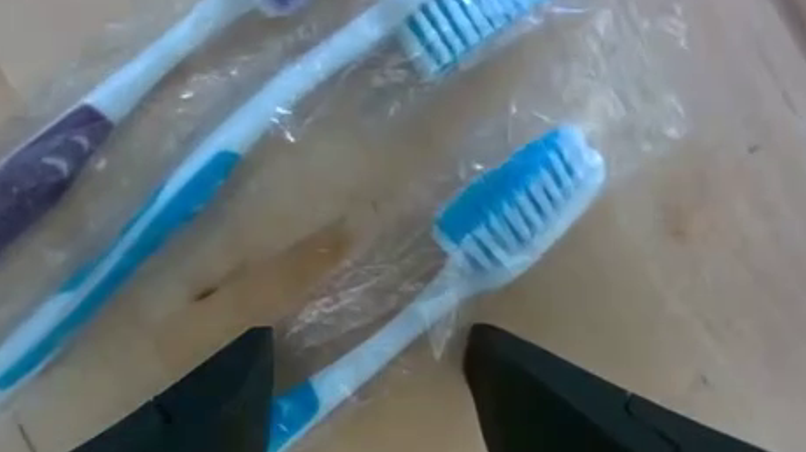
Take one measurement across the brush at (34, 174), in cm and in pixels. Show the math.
True size ≈ 1.2 cm
Opposite edges: (14, 152), (58, 201)
Size in pixels = √((58 - 14)² + (201 - 152)²) = 66 px
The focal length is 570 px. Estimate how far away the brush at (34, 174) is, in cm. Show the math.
Depth = focal length · true size / size in pixels = 570 · 1.2 / 66 = 10.4 cm
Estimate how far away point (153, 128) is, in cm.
9.9
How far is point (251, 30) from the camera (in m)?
0.098
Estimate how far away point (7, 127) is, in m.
0.102
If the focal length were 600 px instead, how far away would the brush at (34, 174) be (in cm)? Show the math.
Depth = focal length · true size / size in pixels = 600 · 1.2 / 66 = 10.9 cm
